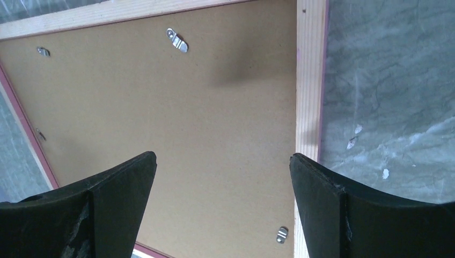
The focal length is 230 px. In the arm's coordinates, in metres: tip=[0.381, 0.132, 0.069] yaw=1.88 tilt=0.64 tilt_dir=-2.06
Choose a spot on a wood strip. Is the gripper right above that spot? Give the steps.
Wood strip: pixel (307, 145)
Spot straight below the gripper: (253, 128)
Gap right in the picture ≈ 0.043 m
Gap up in the picture ≈ -0.003 m
Picture right, in the arm's axes = (cos(yaw), sin(yaw)) = (cos(1.88), sin(1.88)) = (-0.304, 0.953)
Picture up, in the arm's axes = (-sin(yaw), cos(yaw)) = (-0.953, -0.304)
Move = gap right · picture right + gap up · picture up = 0.043 · (-0.304, 0.953) + (-0.003) · (-0.953, -0.304) = (-0.010, 0.042) m
Goal = tip + move = (0.381, 0.132) + (-0.010, 0.042) = (0.371, 0.174) m
Distance to move = √((-0.010)² + 0.042²) = 0.043 m
Lined up (within 0.02 m)? 0.043 ≥ 0.02, so no
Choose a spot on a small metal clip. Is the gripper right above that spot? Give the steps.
Small metal clip: pixel (181, 45)
Spot straight below the gripper: (253, 128)
Gap right in the picture ≈ -0.063 m
Gap up in the picture ≈ 0.062 m
Picture right, in the arm's axes = (cos(yaw), sin(yaw)) = (cos(1.88), sin(1.88)) = (-0.304, 0.953)
Picture up, in the arm's axes = (-sin(yaw), cos(yaw)) = (-0.953, -0.304)
Move = gap right · picture right + gap up · picture up = -0.063 · (-0.304, 0.953) + 0.062 · (-0.953, -0.304) = (-0.040, -0.079) m
Goal = tip + move = (0.381, 0.132) + (-0.040, -0.079) = (0.341, 0.053) m
Distance to move = √((-0.040)² + (-0.079)²) = 0.089 m
Lined up (within 0.02 m)? 0.089 ≥ 0.02, so no
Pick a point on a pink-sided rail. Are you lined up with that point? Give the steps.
Pink-sided rail: pixel (12, 97)
Spot straight below the gripper: (253, 128)
Gap right in the picture ≈ -0.375 m
Gap up in the picture ≈ -0.020 m (measured parallel to the ground, though from here the point appears above the landing spot)
Picture right, in the arm's axes = (cos(yaw), sin(yaw)) = (cos(1.88), sin(1.88)) = (-0.304, 0.953)
Picture up, in the arm's axes = (-sin(yaw), cos(yaw)) = (-0.953, -0.304)
Move = gap right · picture right + gap up · picture up = -0.375 · (-0.304, 0.953) + (-0.020) · (-0.953, -0.304) = (0.133, -0.351) m
Goal = tip + move = (0.381, 0.132) + (0.133, -0.351) = (0.514, -0.219) m
Distance to move = √(0.133² + (-0.351)²) = 0.375 m
Lined up (within 0.02 m)? 0.375 ≥ 0.02, so no
